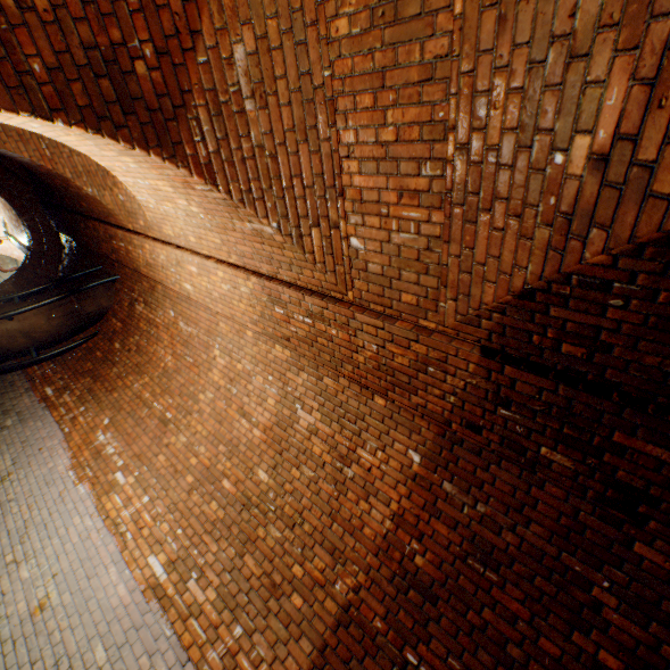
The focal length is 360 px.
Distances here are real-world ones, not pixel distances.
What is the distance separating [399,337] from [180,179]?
2.34 meters

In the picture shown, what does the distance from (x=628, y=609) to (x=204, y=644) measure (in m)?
3.56

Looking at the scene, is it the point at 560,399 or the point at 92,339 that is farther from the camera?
the point at 92,339

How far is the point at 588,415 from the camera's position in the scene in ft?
6.90

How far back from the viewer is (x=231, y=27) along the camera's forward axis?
2.38 metres

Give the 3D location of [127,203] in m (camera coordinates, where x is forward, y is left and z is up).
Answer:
(5.82, 3.32, 2.12)

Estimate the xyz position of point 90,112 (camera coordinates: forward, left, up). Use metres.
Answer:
(2.64, 1.78, 1.63)

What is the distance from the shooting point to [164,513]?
4.63 meters

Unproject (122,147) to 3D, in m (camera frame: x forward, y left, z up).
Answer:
(2.86, 1.68, 1.48)

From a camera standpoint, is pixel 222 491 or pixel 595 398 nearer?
pixel 595 398

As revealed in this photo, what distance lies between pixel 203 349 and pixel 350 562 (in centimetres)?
376

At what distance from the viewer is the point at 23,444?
606 centimetres

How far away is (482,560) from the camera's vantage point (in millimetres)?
3002

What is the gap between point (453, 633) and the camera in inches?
117

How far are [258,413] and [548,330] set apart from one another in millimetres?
3719

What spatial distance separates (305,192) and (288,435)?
2.88 meters

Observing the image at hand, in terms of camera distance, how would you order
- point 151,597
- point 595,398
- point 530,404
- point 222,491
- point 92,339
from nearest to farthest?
point 595,398
point 530,404
point 151,597
point 222,491
point 92,339

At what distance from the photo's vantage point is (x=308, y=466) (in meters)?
4.20

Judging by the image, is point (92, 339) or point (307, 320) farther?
point (92, 339)

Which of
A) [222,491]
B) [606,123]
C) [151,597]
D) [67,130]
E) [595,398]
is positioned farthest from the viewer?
[222,491]

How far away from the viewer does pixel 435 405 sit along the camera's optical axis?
9.70 ft

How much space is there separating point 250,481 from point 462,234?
12.6 ft

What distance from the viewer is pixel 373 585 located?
3407 millimetres
